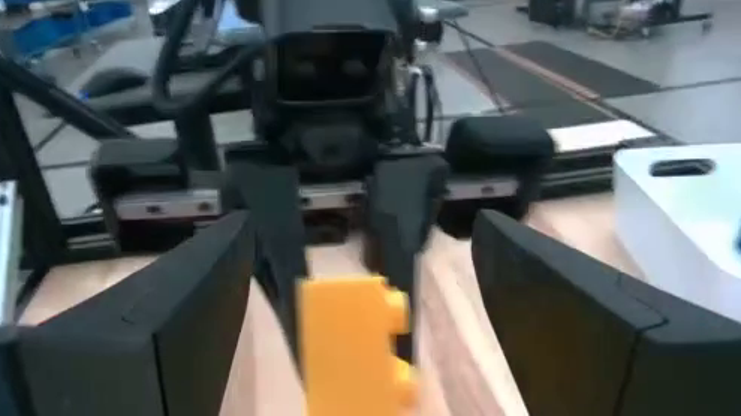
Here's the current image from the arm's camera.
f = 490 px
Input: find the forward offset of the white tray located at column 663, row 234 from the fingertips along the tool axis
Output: about 0.238 m
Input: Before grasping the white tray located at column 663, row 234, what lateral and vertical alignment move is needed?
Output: 0.261 m to the right, 0.140 m down
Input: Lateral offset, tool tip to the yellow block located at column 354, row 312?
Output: 0.002 m to the left
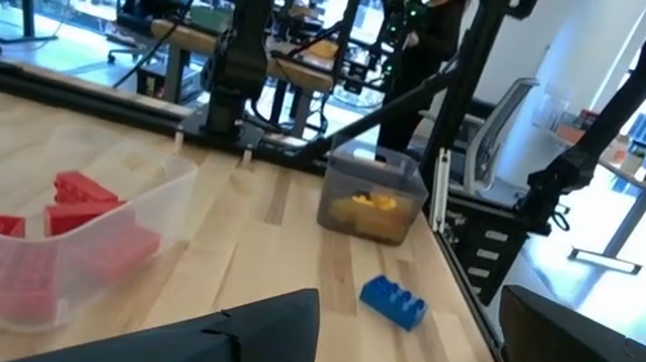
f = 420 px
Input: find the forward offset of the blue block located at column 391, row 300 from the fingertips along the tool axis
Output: about 0.284 m
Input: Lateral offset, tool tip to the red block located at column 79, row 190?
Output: 0.289 m to the left
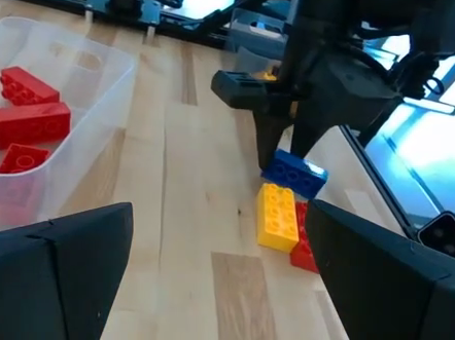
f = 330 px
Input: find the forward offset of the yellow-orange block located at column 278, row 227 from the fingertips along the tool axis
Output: about 0.162 m
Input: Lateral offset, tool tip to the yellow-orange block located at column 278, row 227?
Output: 0.069 m to the right
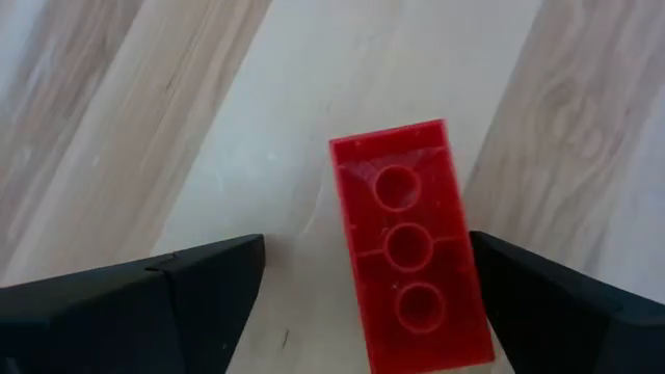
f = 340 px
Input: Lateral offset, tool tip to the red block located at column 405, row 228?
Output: 0.007 m to the right
